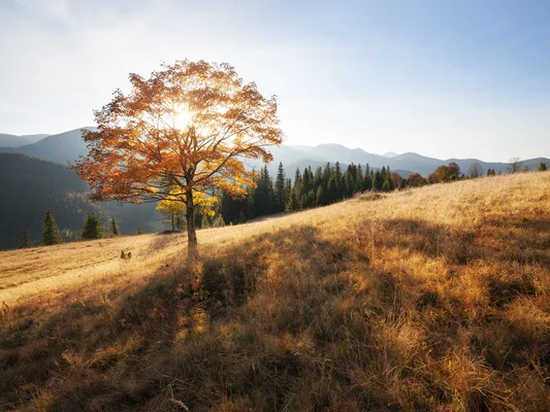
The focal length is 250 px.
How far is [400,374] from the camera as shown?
2738 mm

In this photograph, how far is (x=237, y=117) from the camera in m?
11.0

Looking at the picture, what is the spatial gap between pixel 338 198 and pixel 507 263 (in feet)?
206

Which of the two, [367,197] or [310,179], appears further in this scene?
[310,179]

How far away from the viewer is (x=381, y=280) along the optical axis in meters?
4.41

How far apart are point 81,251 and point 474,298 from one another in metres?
35.0

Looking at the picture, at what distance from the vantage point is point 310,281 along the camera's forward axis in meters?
4.94

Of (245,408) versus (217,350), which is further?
(217,350)

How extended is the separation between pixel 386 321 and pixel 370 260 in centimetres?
191

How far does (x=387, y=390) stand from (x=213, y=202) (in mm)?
14573

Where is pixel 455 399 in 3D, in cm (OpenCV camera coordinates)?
(169, 182, 237)

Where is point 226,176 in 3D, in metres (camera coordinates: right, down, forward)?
(-2.53, -1.51, 12.54)

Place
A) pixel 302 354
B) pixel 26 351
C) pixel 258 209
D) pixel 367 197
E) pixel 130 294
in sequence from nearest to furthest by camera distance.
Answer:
pixel 302 354
pixel 26 351
pixel 130 294
pixel 367 197
pixel 258 209

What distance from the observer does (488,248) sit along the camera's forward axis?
191 inches

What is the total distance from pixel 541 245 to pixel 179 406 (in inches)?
259

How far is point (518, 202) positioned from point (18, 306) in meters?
16.5

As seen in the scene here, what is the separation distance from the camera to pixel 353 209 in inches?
494

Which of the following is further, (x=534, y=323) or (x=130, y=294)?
(x=130, y=294)

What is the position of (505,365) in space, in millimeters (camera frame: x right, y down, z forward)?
(2451, 1705, 2709)

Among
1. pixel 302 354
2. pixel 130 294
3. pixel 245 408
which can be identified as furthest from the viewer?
pixel 130 294

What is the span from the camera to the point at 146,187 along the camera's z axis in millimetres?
11358

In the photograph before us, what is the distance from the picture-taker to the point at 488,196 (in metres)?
8.38

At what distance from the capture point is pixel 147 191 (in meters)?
11.3
